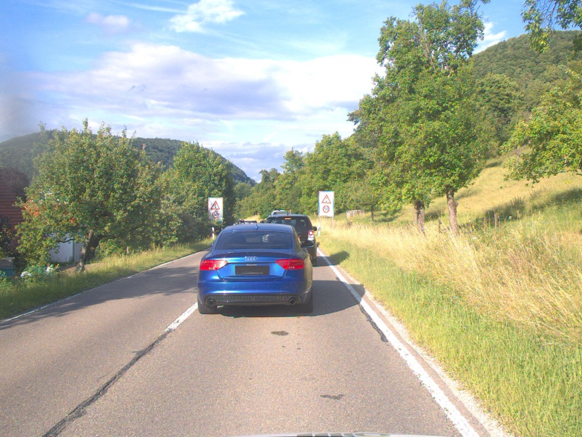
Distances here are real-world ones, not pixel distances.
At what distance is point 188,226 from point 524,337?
134 feet

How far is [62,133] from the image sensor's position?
85.3 feet

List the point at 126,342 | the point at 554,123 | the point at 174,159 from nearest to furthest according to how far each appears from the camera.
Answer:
the point at 126,342 < the point at 554,123 < the point at 174,159

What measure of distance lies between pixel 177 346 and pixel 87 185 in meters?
19.9

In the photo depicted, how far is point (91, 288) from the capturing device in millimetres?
14172

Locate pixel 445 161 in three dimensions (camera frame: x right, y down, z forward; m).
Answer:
(5.69, -2.00, 21.40)

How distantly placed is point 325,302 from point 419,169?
11999 millimetres

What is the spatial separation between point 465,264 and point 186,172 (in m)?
47.6

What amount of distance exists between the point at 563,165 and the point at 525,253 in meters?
13.2

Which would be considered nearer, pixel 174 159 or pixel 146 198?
pixel 146 198

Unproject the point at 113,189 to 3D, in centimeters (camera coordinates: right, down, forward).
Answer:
(-821, -128, 2751)

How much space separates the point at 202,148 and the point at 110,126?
31993 mm

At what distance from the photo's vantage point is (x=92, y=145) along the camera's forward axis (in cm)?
2676

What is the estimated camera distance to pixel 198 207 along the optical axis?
50898 mm

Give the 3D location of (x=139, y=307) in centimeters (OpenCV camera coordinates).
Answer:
(-266, 149, 1043)

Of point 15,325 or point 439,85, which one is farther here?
point 439,85

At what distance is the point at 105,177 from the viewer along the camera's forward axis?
2596 cm

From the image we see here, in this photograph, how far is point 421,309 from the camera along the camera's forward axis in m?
8.92

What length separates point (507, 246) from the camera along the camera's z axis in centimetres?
1083

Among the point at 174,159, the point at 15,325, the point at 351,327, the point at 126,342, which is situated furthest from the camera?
the point at 174,159

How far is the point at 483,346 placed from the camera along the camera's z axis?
20.7 feet

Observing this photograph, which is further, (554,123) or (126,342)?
(554,123)

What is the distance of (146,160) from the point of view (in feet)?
97.5
